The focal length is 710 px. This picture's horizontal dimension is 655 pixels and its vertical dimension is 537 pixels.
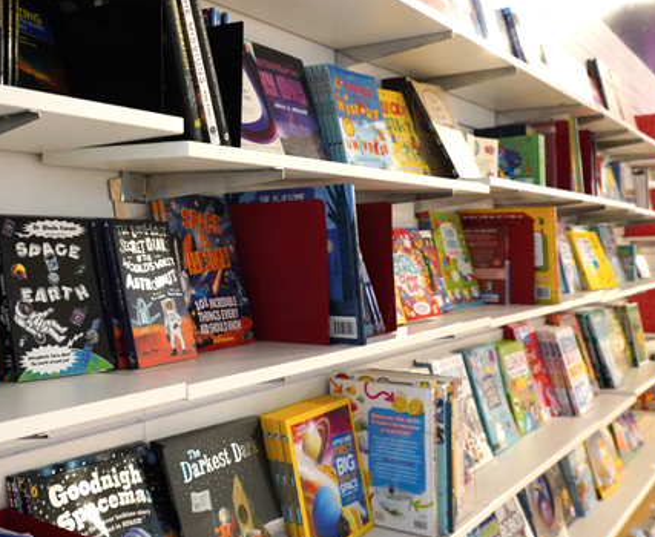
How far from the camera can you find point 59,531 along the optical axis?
3.23 feet

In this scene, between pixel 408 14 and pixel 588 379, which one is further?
pixel 588 379

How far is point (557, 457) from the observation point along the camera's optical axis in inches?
85.6

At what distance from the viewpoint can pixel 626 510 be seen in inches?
109

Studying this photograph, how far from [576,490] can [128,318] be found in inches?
85.6

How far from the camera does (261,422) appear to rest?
4.97 ft

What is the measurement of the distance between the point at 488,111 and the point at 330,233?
165cm

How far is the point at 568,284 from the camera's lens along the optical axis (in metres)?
2.80

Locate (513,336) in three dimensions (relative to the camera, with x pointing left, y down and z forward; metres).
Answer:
(-0.73, 0.27, 2.76)

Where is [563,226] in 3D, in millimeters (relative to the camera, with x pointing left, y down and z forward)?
(-1090, -195, 3241)

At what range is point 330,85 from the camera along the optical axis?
160cm

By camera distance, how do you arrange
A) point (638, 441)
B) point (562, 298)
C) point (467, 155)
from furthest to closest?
point (638, 441) > point (562, 298) > point (467, 155)

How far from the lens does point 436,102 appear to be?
2.08 meters

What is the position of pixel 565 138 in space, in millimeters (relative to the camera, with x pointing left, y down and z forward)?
(-908, -495, 2676)

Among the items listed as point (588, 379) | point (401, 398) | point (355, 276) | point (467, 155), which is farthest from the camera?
point (588, 379)

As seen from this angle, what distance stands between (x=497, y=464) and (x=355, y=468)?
66 centimetres

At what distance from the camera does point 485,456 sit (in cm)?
213

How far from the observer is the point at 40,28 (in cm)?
110

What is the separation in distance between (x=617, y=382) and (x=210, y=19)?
8.62 feet

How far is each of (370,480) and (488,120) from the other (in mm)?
1656

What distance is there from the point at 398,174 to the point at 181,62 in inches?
24.3

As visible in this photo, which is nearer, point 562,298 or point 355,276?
point 355,276

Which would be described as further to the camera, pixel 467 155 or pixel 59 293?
pixel 467 155
